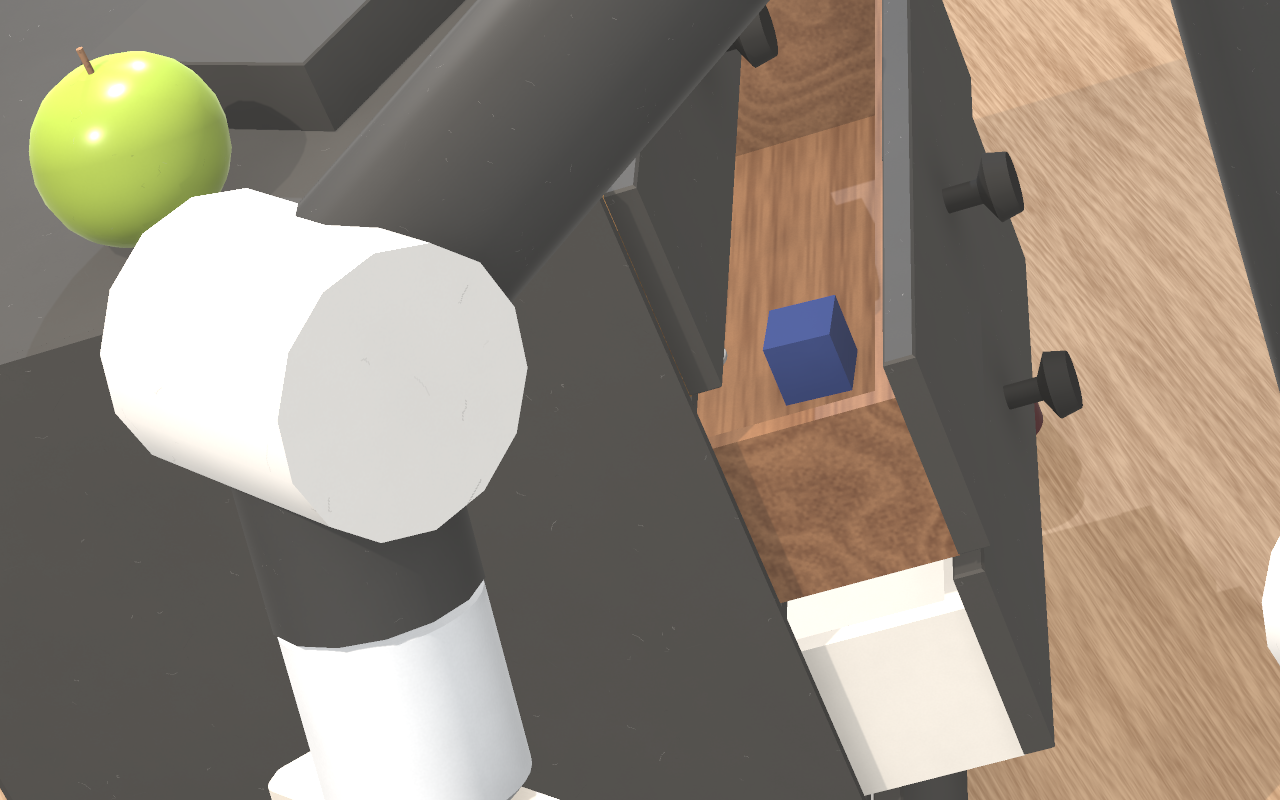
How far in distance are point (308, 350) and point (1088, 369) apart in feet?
2.949

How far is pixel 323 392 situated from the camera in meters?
0.980

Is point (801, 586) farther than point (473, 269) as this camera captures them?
Yes

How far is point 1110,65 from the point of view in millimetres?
2048

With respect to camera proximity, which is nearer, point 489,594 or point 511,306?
point 511,306

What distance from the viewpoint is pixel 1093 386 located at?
5.940ft

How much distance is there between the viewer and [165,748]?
1452mm

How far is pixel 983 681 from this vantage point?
4.684 ft

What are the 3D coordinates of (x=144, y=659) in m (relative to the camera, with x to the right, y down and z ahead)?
(-0.182, 0.095, 1.429)

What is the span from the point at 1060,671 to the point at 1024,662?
224mm

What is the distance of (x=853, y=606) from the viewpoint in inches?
61.27

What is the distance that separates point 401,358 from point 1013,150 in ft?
3.469

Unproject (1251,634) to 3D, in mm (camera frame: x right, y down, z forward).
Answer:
(255, 98, 1620)

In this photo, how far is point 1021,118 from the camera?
6.681ft

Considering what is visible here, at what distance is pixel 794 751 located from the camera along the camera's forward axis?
4.717ft

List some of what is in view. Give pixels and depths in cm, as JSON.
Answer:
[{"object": "block", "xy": [810, 350], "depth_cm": 149.6}]

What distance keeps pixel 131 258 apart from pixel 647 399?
349mm
